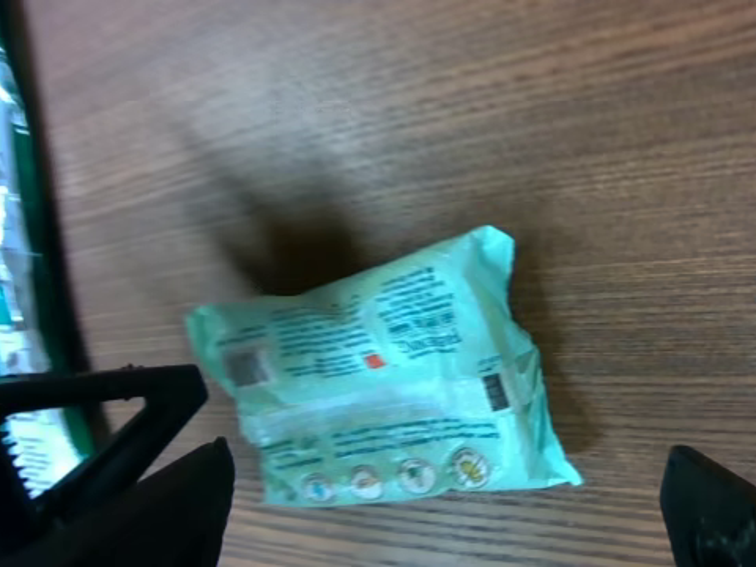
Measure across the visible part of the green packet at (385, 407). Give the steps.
True span ≈ 7.3 cm
Edges: (348, 278), (411, 497)
Span in the image = √((411 − 348)² + (497 − 278)²) = 228 px
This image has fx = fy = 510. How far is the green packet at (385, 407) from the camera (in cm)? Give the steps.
Depth = focal length × true span / span in the image = 510 × 7.3 / 228 = 16.3 cm
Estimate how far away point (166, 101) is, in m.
0.201
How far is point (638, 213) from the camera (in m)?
0.141
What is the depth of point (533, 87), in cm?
14.6
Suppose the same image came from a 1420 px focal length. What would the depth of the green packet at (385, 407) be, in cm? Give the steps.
Depth = focal length × true span / span in the image = 1420 × 7.3 / 228 = 45.5 cm
